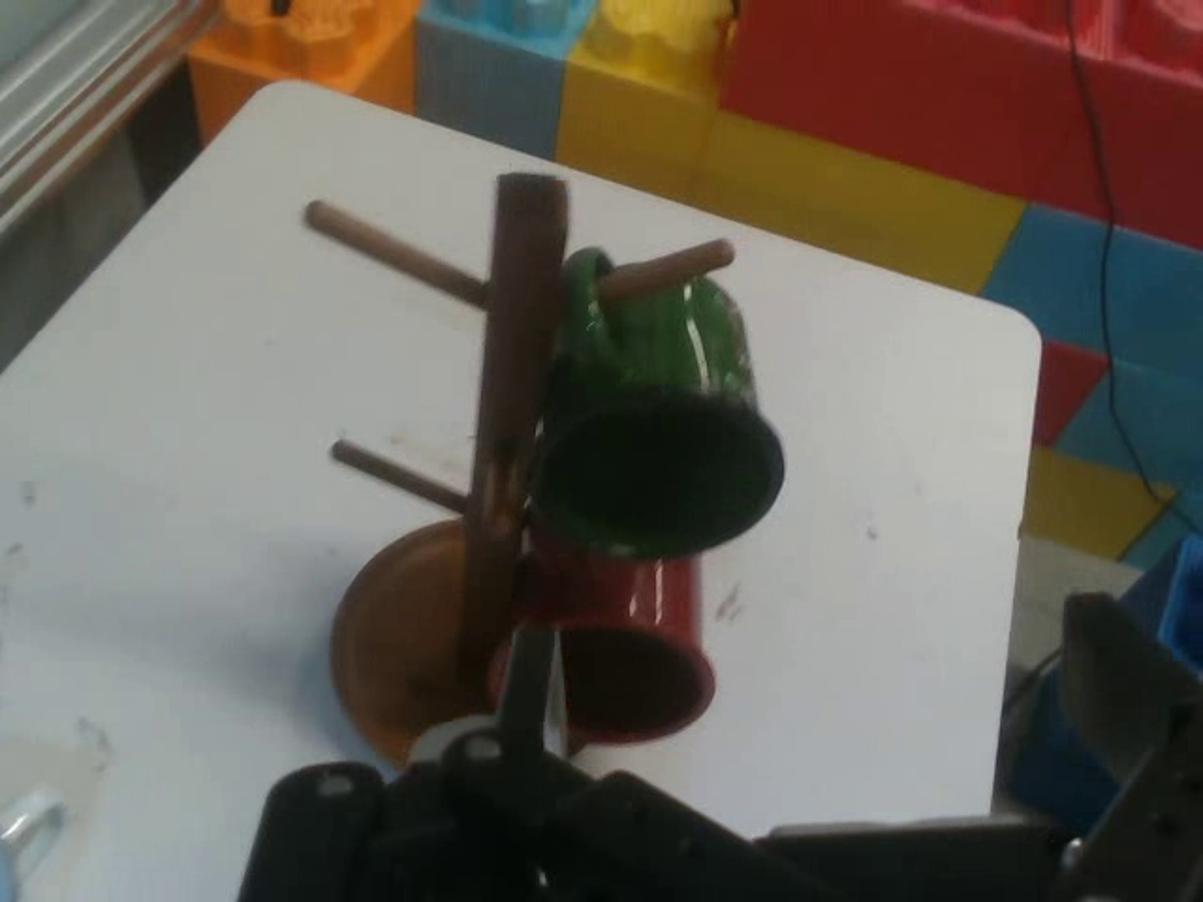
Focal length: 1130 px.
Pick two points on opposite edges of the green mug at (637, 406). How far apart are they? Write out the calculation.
True size ≈ 7.7 cm
Edges: (548, 393), (769, 426)
Apparent size = √((769 - 548)² + (426 - 393)²) = 223 px
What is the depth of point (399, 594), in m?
0.589
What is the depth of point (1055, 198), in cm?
103.5
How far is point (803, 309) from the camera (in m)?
0.787
